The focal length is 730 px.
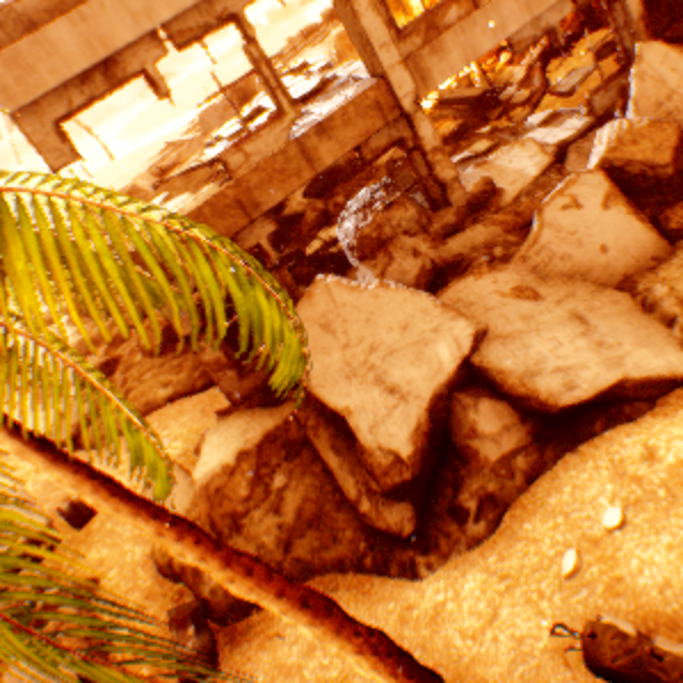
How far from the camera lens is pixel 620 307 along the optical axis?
10091mm

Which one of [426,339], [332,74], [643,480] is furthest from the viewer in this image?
[332,74]

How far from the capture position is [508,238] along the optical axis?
11.7 meters

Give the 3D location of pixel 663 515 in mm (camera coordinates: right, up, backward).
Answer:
(3431, -1773, -7990)

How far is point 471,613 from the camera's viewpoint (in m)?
8.63

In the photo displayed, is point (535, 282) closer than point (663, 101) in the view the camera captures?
Yes

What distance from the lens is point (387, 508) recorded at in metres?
9.41

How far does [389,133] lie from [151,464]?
25.6 ft

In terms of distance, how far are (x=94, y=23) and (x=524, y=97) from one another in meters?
10.4

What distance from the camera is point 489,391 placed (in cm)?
963

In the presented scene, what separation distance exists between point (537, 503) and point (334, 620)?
10.8ft

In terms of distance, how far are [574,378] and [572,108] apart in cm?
698

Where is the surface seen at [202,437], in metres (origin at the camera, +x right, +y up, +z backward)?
(-2.44, -1.59, -13.60)

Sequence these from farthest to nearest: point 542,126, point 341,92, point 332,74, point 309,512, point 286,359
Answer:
point 542,126 > point 332,74 > point 341,92 > point 309,512 > point 286,359

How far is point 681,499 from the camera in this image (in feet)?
26.2

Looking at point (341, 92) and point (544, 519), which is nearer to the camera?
point (544, 519)

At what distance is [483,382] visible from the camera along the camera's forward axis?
31.8 feet

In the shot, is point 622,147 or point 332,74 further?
point 332,74

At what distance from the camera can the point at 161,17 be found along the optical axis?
9.23 m

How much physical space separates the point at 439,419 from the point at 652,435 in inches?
99.3

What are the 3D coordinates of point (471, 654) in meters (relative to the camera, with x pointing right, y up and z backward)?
(1.41, -3.23, -8.36)

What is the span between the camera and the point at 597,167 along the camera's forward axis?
1096 centimetres

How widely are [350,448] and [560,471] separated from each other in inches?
107
